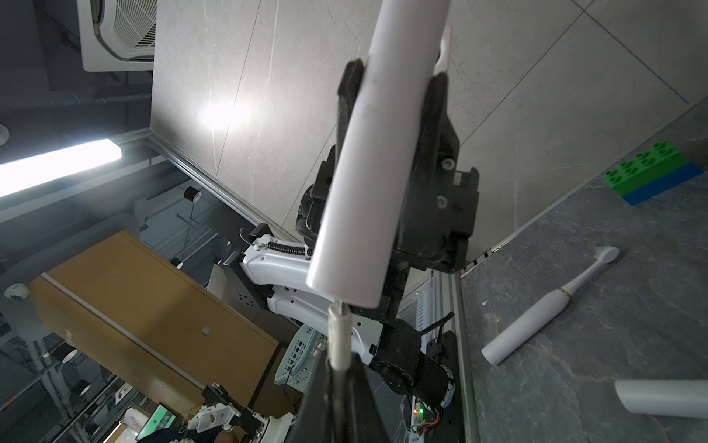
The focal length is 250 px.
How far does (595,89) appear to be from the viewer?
41.5 centimetres

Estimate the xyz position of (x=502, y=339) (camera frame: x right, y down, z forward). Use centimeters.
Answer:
(23.7, 15.9, 36.1)

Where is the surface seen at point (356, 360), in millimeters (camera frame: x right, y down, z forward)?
(5, 45, 86)

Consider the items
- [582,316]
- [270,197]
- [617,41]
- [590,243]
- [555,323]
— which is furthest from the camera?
[270,197]

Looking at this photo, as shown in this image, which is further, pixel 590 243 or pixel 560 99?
pixel 560 99

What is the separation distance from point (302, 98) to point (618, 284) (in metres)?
0.60

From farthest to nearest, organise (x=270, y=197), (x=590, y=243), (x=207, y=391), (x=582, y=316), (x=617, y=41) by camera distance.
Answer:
(x=207, y=391) → (x=270, y=197) → (x=617, y=41) → (x=590, y=243) → (x=582, y=316)

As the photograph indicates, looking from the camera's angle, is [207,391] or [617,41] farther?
[207,391]

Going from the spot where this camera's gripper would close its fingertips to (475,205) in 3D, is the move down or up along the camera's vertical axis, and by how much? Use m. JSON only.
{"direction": "up", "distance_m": 0.060}

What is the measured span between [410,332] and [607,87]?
498 mm

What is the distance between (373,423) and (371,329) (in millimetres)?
363

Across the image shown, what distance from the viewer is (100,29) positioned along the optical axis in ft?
4.40

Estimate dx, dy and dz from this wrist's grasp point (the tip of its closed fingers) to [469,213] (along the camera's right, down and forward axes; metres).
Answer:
(0.077, -0.056, 0.055)

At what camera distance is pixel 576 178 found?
480mm

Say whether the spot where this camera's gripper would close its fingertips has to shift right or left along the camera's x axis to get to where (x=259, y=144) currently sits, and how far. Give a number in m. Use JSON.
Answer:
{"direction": "left", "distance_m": 0.215}

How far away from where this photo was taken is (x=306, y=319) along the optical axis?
414 millimetres

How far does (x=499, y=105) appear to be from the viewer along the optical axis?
46.6 cm

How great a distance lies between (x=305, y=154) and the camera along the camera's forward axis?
0.62 metres

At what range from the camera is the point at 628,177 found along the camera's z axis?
1.027 feet

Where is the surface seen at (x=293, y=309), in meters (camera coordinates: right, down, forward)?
(-0.078, 0.134, 0.411)

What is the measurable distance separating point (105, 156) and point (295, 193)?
456 mm

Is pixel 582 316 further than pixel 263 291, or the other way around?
pixel 263 291

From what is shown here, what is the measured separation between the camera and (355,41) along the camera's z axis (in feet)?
1.59

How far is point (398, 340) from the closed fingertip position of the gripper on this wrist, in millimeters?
339

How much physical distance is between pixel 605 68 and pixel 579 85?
0.113 feet

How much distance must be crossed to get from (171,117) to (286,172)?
0.36 meters

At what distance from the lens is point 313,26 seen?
0.49 meters
